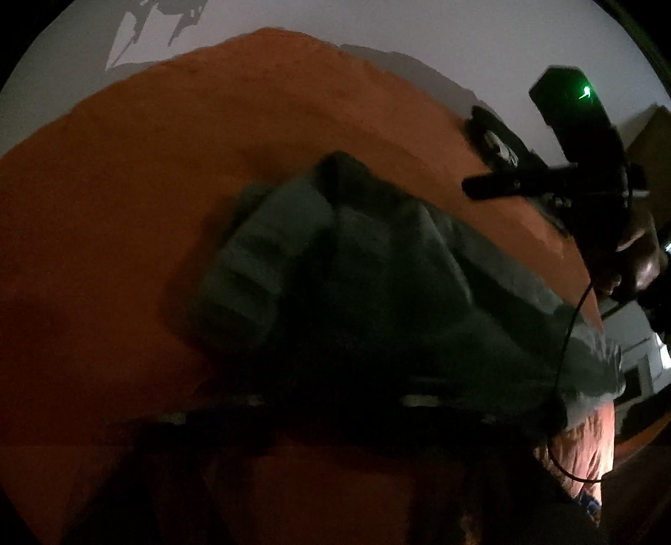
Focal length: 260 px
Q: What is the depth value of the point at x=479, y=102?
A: 767 millimeters
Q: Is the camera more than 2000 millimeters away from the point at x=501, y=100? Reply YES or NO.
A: NO
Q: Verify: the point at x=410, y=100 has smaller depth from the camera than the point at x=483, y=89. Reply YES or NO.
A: YES
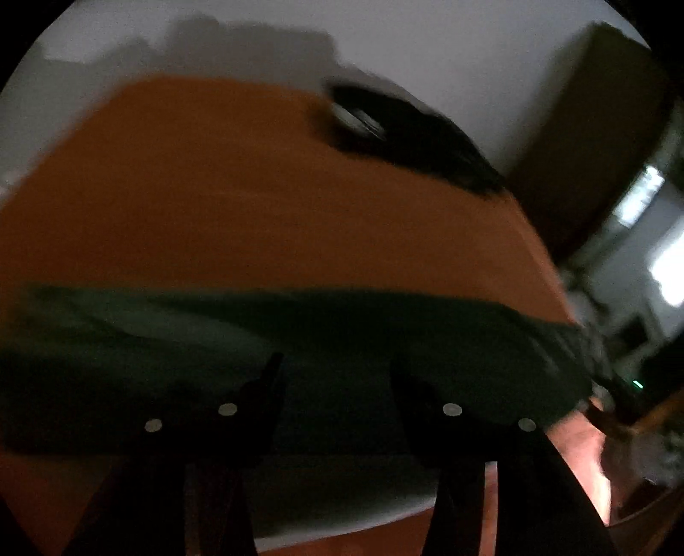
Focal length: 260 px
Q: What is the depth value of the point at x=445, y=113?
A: 1007 millimeters
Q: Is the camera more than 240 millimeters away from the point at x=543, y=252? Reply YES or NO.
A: YES
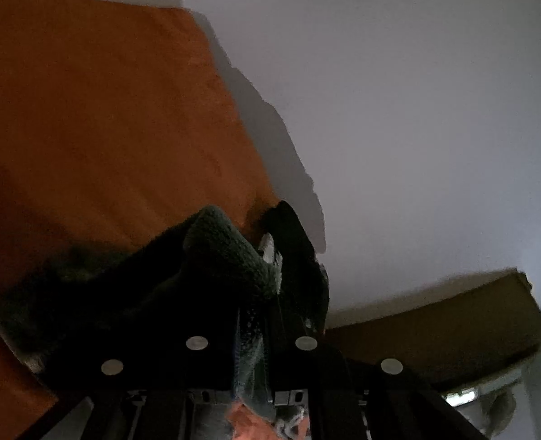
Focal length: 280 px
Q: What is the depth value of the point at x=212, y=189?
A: 614 millimeters
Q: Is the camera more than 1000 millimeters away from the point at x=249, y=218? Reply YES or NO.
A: NO
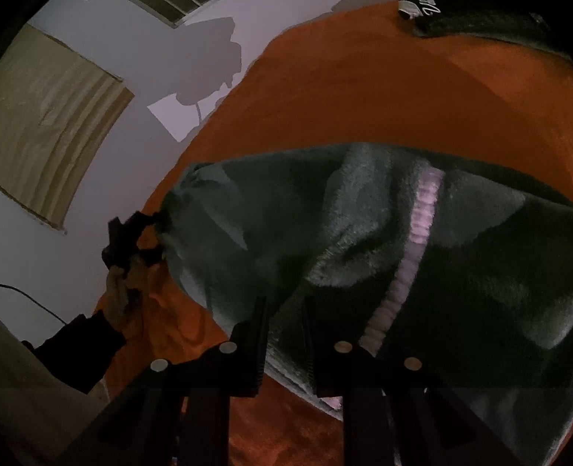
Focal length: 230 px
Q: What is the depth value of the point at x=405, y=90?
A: 235 millimeters
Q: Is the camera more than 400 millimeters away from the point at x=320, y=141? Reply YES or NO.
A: NO
